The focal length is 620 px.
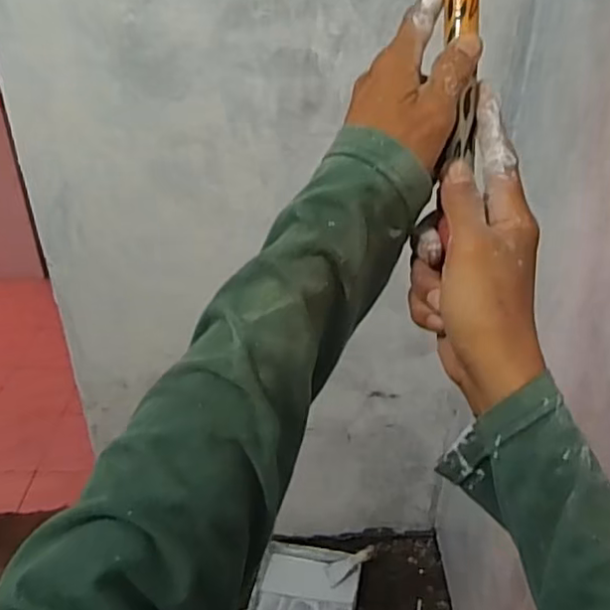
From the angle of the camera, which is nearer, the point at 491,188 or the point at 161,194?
the point at 491,188

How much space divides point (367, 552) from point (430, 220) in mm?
1451

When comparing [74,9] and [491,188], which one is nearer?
[491,188]

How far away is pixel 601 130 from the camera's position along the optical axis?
2.688ft

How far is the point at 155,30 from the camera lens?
3.499 feet

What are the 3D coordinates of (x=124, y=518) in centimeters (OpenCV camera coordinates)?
(-8.3, 9.9, 28.7)

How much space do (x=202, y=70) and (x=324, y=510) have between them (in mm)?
1188

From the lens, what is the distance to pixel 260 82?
1.103 metres

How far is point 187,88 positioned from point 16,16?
280mm

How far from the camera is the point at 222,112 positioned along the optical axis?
1138 mm

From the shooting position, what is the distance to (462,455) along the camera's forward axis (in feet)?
1.224

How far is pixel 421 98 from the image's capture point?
0.351 m

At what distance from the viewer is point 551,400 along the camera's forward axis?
32.3 cm

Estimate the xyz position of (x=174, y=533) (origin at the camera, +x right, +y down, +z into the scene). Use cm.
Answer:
(-6.3, 11.0, 29.8)

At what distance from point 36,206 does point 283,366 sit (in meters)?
1.053

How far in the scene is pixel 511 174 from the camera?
36.5 cm

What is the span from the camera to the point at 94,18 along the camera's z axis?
1053mm

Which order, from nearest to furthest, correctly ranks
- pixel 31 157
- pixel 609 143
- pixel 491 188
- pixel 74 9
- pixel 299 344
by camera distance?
pixel 299 344
pixel 491 188
pixel 609 143
pixel 74 9
pixel 31 157

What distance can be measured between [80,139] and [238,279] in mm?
925

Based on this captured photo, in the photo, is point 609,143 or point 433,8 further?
point 609,143

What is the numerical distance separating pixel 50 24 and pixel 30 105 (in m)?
0.141

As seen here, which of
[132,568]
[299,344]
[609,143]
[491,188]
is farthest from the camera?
[609,143]

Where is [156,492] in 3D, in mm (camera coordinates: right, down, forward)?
(-71, 90, 298)
